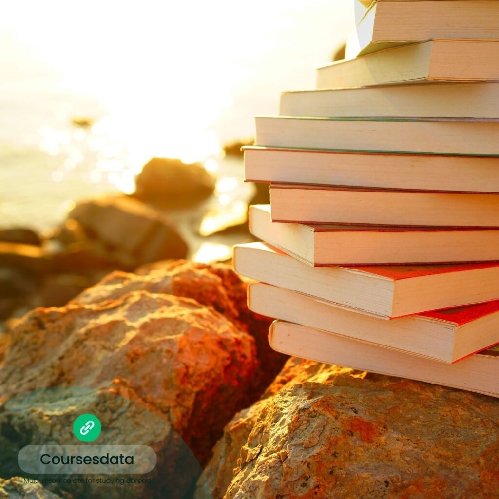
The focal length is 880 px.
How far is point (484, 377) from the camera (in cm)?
97.5
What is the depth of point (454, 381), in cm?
98.0
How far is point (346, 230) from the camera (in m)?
0.97
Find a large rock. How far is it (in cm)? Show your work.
Pixel: (204, 293)
Edge pixels: (112, 273), (286, 357)
Size in the image = sqrt((286 - 112)**2 + (357 - 273)**2) = 193 px
Physical size ~ 24.3 cm
Depth = focal length * physical size / size in the image = 880 * 24.3 / 193 = 110.8 cm
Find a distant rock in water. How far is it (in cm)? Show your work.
Pixel: (128, 230)
Edge pixels: (73, 209), (186, 252)
Size in the image = sqrt((186 - 73)**2 + (252 - 209)**2) = 121 px
Physical size ~ 29.4 cm
Depth = focal length * physical size / size in the image = 880 * 29.4 / 121 = 213.8 cm
